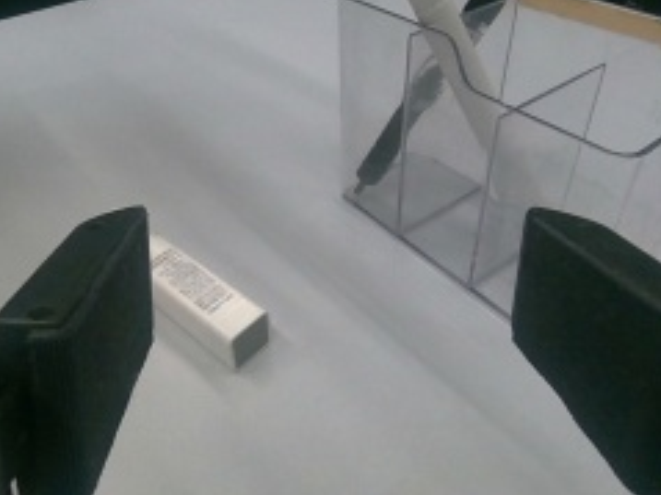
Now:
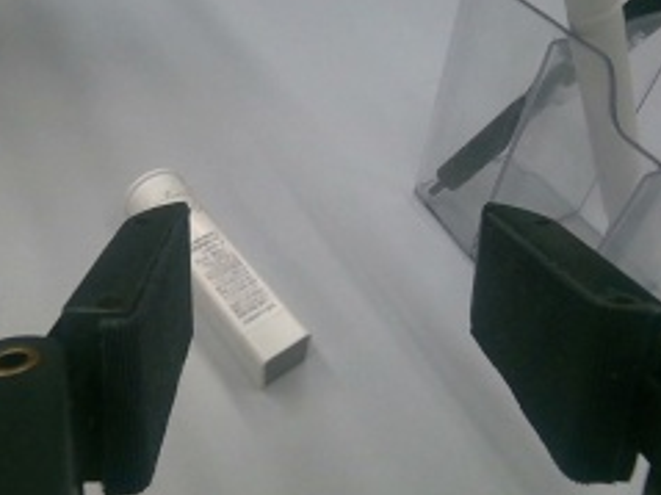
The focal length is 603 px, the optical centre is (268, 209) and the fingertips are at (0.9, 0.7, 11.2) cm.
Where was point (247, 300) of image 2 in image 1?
[208, 295]
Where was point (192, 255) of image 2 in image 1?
[153, 267]
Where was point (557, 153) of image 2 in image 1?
[449, 140]
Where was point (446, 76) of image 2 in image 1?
[344, 88]
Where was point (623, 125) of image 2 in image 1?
[474, 84]
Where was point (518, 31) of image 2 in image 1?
[386, 35]
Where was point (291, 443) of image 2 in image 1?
[268, 414]
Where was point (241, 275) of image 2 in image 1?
[201, 278]
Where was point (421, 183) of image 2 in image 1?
[346, 188]
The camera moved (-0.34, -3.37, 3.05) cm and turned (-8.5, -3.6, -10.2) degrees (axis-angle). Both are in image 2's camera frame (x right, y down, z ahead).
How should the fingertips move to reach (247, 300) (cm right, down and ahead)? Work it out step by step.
Match in image 1: (208, 295)
Lens distortion: small
Without the rotation = (208, 295) rotated by (8.5, 3.6, 10.2) degrees = (240, 197)
Shift in y = 197 - 300 = -103 px
Pixels from centre = 197 - 209 = -12 px
Depth = (focal length * move down - pixels from centre * move ahead) / shift = (603 * (-3.37) - (-12) * 3.05) / (-103) = (-2032.11 - (-36.6)) / (-103) = -1995.51 / (-103) = 19.4 cm
Right of the camera = (x - centre x) * depth / focal length = (247 - 268) * 19.4 / 603 = -0.7 cm
Down from the camera = (y - centre y) * depth / focal length = (300 - 209) * 19.4 / 603 = 2.9 cm
From the fingertips = (right, down, depth) - fingertips = (-0.7, 2.9, 19.4) - (0.9, 0.7, 11.2) = (-1.6, 2.2, 8.2) cm
If I closed now, would that point be between the fingertips? no
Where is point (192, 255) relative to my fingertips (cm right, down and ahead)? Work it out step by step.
Match in image 1: (153, 267)
Lens distortion: small
Without the rotation = (153, 267) rotated by (8.5, 3.6, 10.2) degrees = (191, 160)
Shift in y = 160 - 255 = -95 px
Pixels from centre = 160 - 209 = -49 px
Depth = (focal length * move down - pixels from centre * move ahead) / shift = (603 * (-3.37) - (-49) * 3.05) / (-95) = (-2032.11 - (-149.45)) / (-95) = -1882.66 / (-95) = 19.8 cm
Right of the camera = (x - centre x) * depth / focal length = (192 - 268) * 19.8 / 603 = -2.5 cm
Down from the camera = (y - centre y) * depth / focal length = (255 - 209) * 19.8 / 603 = 1.5 cm
From the fingertips = (right, down, depth) - fingertips = (-2.5, 1.5, 19.8) - (0.9, 0.7, 11.2) = (-3.4, 0.8, 8.6) cm
If I closed now, would that point be between the fingertips? no
